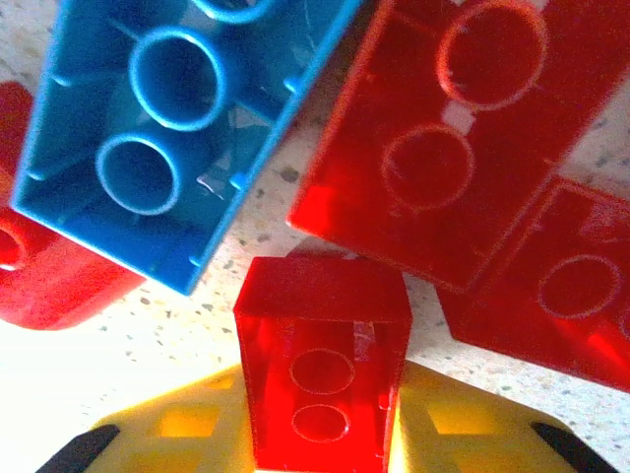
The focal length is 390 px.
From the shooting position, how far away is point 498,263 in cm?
6.0

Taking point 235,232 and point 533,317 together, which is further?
point 235,232

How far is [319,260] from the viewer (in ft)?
0.270

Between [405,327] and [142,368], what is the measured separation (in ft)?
0.269

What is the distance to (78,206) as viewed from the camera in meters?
0.065

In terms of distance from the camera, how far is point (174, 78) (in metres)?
0.062

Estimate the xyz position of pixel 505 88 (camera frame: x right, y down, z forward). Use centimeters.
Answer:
(2.5, -2.0, 5.0)

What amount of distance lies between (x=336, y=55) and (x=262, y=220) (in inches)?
1.44

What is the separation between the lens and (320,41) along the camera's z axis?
6.6cm

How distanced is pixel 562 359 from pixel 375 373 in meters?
0.034

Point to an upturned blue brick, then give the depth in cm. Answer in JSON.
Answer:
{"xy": [168, 129], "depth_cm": 6.0}

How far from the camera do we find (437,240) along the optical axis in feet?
0.199

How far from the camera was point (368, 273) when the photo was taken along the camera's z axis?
0.255ft

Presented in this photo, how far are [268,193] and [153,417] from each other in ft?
0.155

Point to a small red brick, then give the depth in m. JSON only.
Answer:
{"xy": [320, 378], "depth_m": 0.078}

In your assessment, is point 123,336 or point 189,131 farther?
point 123,336

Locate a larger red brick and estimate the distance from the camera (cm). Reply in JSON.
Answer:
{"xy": [443, 138], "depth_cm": 5.4}

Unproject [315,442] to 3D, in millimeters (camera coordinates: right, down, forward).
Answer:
(0, 45, 86)

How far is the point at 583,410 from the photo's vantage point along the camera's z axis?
107mm

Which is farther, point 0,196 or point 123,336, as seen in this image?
point 123,336
